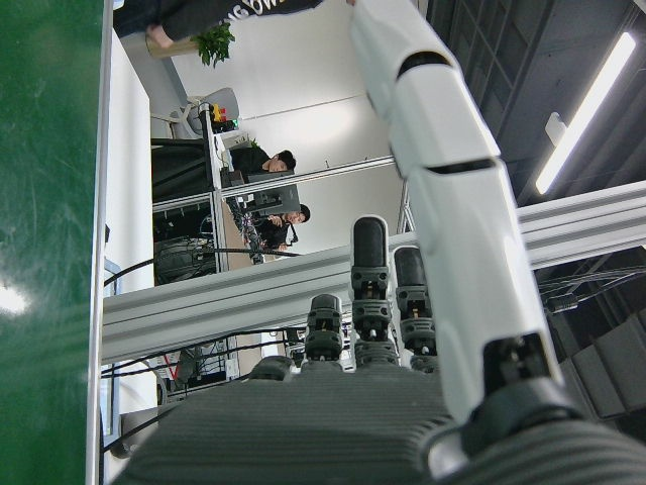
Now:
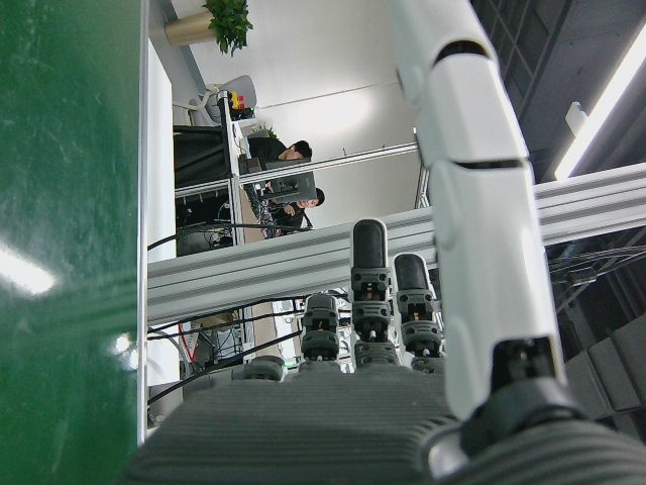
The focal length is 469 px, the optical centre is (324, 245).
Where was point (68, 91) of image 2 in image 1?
[10, 126]
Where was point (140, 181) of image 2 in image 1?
[100, 214]
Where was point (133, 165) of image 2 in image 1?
[91, 198]
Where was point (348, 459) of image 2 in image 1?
on the gripper
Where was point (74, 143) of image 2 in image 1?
[16, 183]
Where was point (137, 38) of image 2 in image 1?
[99, 61]
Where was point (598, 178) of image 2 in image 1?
[580, 200]
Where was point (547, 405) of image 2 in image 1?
on the gripper
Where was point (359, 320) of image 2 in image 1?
on the gripper
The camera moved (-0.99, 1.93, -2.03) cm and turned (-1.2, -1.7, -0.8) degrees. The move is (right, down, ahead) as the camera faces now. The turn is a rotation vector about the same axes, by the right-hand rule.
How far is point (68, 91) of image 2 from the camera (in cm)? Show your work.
Match in image 1: (10, 126)
Lens distortion: small
Without the rotation = (10, 126) rotated by (1.2, 1.7, 0.8) degrees = (30, 114)
Parallax in x = 30 − 68 = -38 px
Pixels from centre = 30 − 324 = -294 px
Depth = (focal length × move right − pixels from centre × move ahead) ÷ parallax = (469 × (-0.99) − (-294) × (-2.03)) ÷ (-38) = (-464.31 − 596.82) ÷ (-38) = -1061.13 ÷ (-38) = 27.9 cm
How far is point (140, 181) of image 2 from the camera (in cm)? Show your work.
Match in image 1: (100, 214)
Lens distortion: small
Without the rotation = (100, 214) rotated by (1.2, 1.7, 0.8) degrees = (117, 202)
Parallax in x = 117 − 140 = -23 px
Pixels from centre = 117 − 324 = -207 px
Depth = (focal length × move right − pixels from centre × move ahead) ÷ parallax = (469 × (-0.99) − (-207) × (-2.03)) ÷ (-23) = (-464.31 − 420.21) ÷ (-23) = -884.52 ÷ (-23) = 38.5 cm
